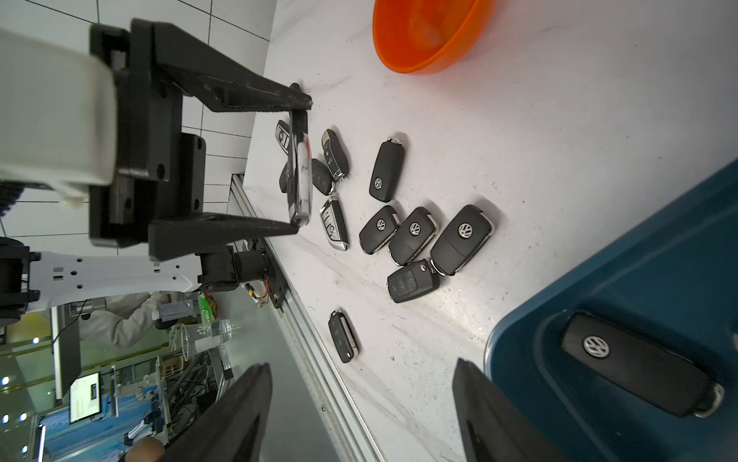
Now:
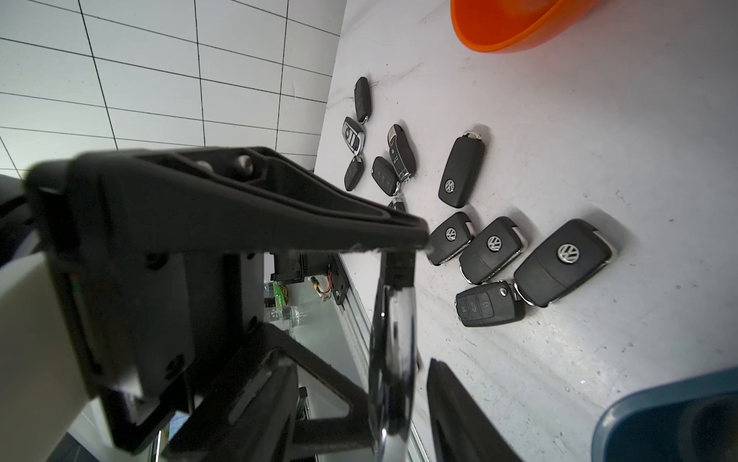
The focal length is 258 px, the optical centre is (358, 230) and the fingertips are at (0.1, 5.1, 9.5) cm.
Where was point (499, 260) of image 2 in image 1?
[419, 242]
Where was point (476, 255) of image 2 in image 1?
[401, 240]
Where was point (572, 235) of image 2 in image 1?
[467, 216]
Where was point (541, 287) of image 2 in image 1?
[449, 259]
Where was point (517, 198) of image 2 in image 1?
[430, 192]
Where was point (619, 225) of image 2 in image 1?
[496, 207]
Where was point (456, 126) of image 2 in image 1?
[381, 132]
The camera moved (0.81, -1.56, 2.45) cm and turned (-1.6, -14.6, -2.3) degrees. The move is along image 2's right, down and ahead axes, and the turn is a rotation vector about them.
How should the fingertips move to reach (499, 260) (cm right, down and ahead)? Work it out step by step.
Same point in image 1: (419, 242)
Lens distortion: small
Without the rotation = (419, 242) rotated by (1.6, 14.6, 2.3) degrees = (494, 240)
Parallax in y = 240 − 260 = -20 px
Pixels from centre = 240 − 230 = 10 px
Depth = (focal length × move down − pixels from centre × move ahead) / parallax = (258 × (-1.56) − 10 × 2.45) / (-20) = (-402.48 − 24.5) / (-20) = -426.98 / (-20) = 21.3 cm
Right of the camera ≈ 11.6 cm
Down from the camera ≈ 2.3 cm
From the fingertips = (right, down, depth) − fingertips = (11.6, 2.3, 21.3) − (0.1, 5.1, 9.5) = (11.5, -2.8, 11.8) cm
Between the fingers? no
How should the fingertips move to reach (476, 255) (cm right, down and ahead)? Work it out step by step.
Same point in image 1: (401, 240)
Lens distortion: small
Without the rotation = (401, 240) rotated by (1.6, 14.6, 2.3) degrees = (473, 237)
Parallax in y = 237 − 255 = -18 px
Pixels from centre = 237 − 230 = 7 px
Depth = (focal length × move down − pixels from centre × move ahead) / parallax = (258 × (-1.56) − 7 × 2.45) / (-18) = (-402.48 − 17.15) / (-18) = -419.63 / (-18) = 23.3 cm
Right of the camera ≈ 10.6 cm
Down from the camera ≈ 2.0 cm
From the fingertips = (right, down, depth) − fingertips = (10.6, 2.0, 23.3) − (0.1, 5.1, 9.5) = (10.5, -3.1, 13.8) cm
Between the fingers? no
